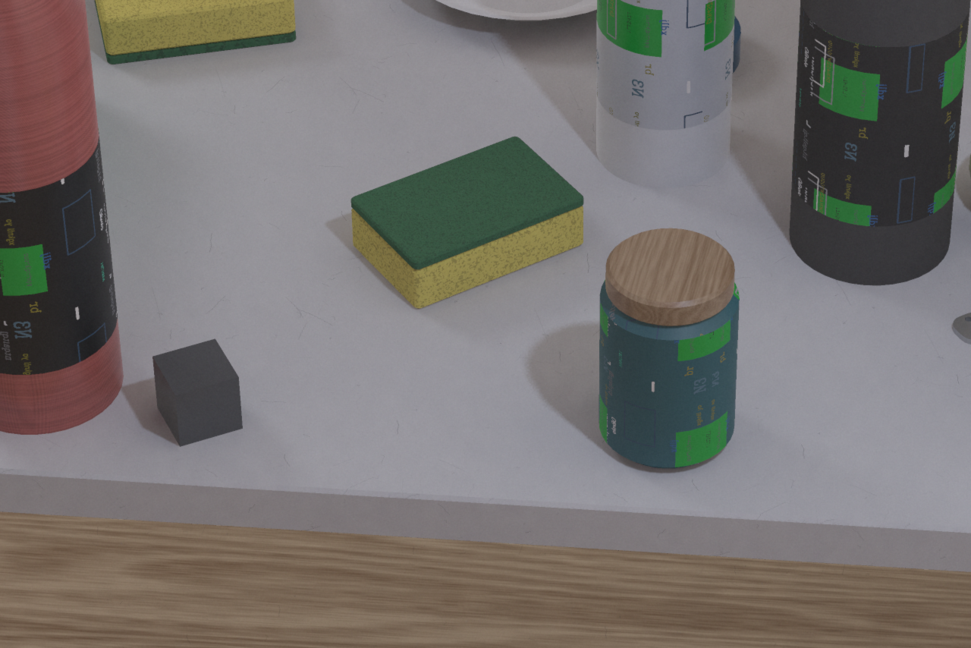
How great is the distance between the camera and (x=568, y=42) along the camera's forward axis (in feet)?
6.84

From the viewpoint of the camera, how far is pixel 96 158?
1747mm

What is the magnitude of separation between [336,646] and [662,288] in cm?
131.6

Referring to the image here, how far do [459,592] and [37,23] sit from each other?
1.43m

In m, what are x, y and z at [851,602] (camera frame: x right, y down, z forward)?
(0.314, 0.240, 3.022)

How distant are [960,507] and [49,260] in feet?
1.54

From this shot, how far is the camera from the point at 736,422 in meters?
1.81

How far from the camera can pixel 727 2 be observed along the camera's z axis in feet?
6.28

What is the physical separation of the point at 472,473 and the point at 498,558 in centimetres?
129.6

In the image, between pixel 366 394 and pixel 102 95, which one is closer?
pixel 366 394

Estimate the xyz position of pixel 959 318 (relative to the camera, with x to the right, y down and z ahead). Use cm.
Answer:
(25.2, -0.3, 187.1)

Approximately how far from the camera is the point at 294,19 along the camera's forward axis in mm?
2082

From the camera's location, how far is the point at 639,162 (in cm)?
196.4

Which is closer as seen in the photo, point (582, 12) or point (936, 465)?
point (936, 465)

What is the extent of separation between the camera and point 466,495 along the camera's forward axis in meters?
1.77

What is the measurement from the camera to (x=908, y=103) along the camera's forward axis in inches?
71.88

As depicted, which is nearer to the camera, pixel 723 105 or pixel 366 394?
pixel 366 394
